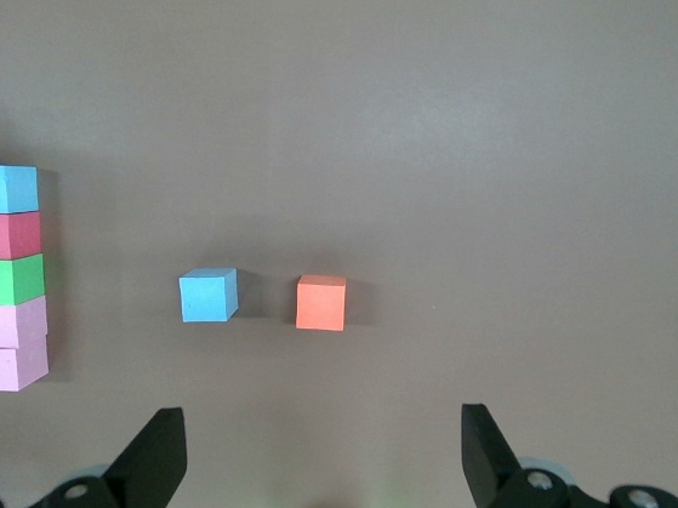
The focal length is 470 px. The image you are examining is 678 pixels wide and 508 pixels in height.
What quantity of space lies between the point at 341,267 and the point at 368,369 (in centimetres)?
15.5

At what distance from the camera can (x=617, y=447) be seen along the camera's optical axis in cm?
68.8

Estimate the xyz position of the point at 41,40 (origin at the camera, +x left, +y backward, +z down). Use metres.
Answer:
(0.395, -0.625, -0.284)

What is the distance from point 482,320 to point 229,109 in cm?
45.6

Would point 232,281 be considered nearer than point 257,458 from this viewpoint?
Yes

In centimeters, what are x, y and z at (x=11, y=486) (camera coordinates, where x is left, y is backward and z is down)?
(50.2, -74.1, 35.7)

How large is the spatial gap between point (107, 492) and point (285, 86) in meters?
0.58

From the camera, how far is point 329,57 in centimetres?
61.3

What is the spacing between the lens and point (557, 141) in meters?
0.62

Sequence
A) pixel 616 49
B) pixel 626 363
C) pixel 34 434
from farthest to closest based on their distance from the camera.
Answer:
pixel 34 434, pixel 626 363, pixel 616 49

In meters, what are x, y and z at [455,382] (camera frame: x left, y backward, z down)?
(-0.170, -0.682, 0.187)

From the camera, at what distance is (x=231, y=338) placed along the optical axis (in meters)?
0.69

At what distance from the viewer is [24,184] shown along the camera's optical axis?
0.63m

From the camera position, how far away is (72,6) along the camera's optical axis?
0.62m

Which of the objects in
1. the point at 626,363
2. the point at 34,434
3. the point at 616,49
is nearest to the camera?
the point at 616,49

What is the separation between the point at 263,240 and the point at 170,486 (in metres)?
0.53

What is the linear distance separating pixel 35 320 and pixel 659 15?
0.94 meters

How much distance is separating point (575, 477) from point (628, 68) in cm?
59.3

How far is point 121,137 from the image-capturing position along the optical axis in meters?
0.64

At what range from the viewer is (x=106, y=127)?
0.64 metres

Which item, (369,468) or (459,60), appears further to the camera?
(369,468)

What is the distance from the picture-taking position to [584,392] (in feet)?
2.22

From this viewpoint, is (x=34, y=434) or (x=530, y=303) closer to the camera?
(x=530, y=303)
